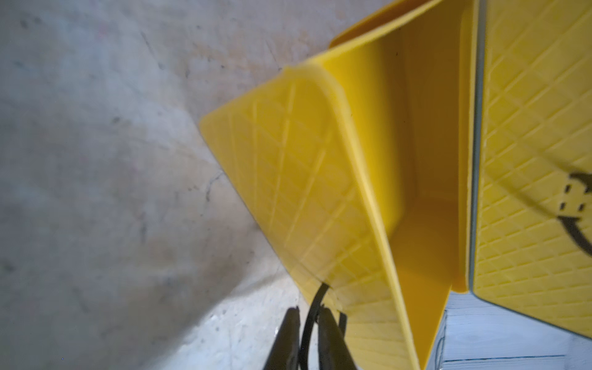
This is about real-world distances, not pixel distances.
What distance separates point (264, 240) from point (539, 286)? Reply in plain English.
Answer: The distance of point (264, 240) from point (539, 286) is about 166 mm.
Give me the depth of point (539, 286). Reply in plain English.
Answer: Point (539, 286) sits 124 mm from the camera.
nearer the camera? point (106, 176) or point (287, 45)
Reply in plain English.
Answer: Point (106, 176) and point (287, 45) differ in depth, and the closer of them is point (106, 176).
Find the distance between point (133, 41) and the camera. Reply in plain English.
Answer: Along the camera's viewing axis, point (133, 41) is 67 mm out.
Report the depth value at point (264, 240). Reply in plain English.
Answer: Point (264, 240) lies at roughly 113 mm from the camera.
